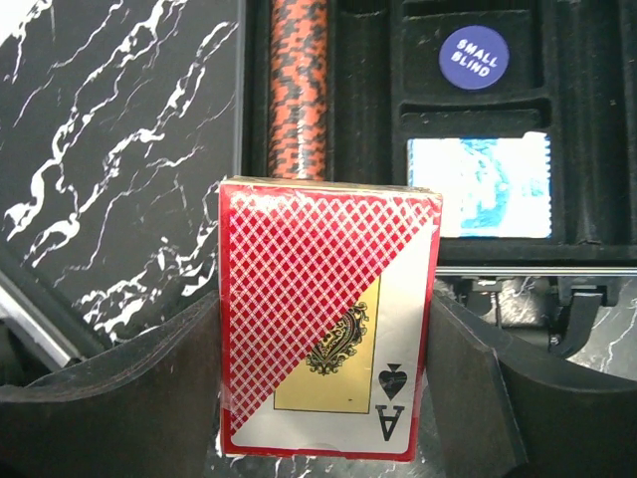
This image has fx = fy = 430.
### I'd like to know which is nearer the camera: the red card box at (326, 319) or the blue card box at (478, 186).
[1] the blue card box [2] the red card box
[2] the red card box

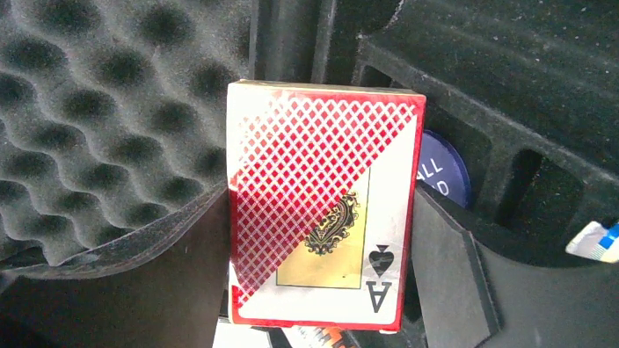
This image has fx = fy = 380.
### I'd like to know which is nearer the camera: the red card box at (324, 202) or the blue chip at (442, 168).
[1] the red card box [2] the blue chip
[1] the red card box

